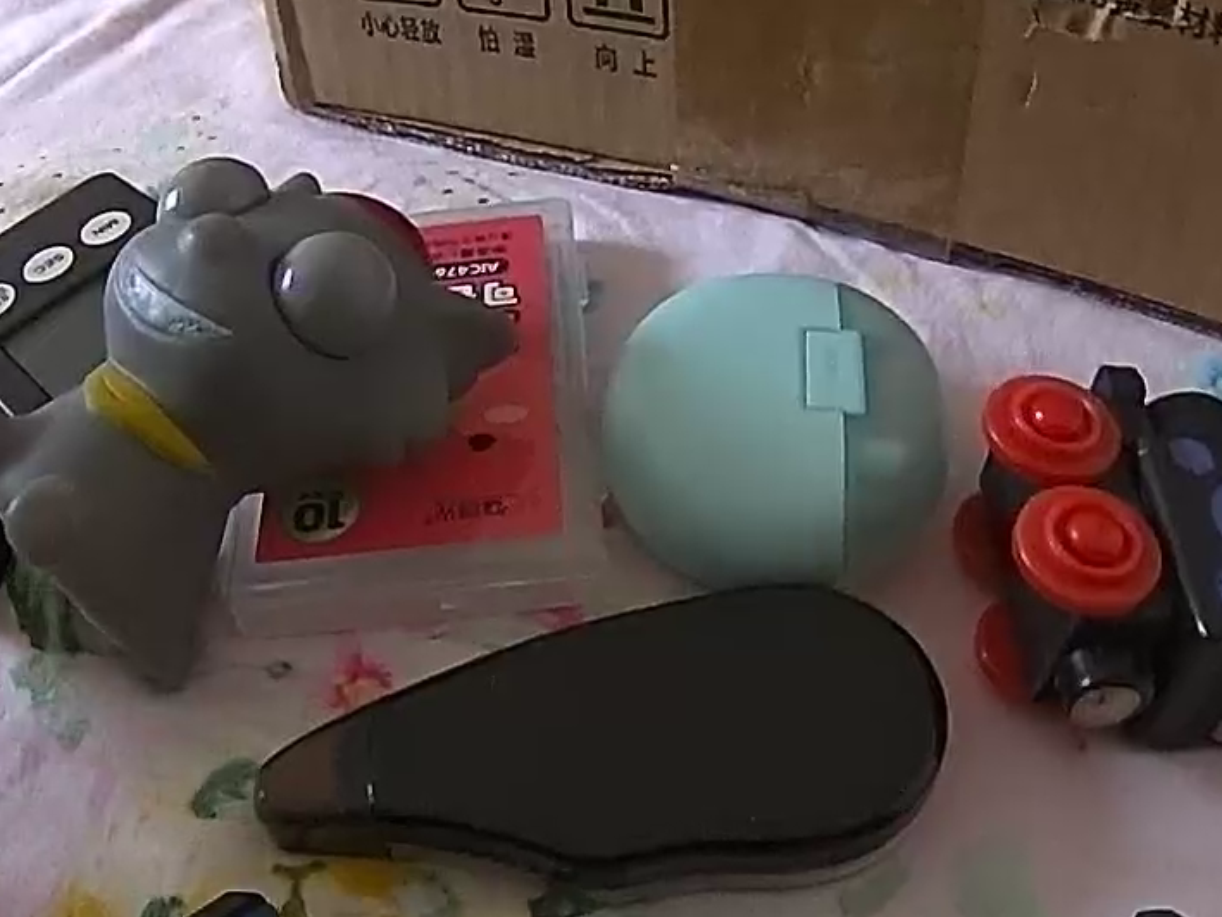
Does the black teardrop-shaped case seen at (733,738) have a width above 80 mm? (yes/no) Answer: no
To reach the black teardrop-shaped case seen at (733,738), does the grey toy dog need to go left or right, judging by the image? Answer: right
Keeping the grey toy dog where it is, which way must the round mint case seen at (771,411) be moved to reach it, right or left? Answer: left
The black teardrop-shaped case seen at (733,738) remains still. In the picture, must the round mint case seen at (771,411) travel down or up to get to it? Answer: down
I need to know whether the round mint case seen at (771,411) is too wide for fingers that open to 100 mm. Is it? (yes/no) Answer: no
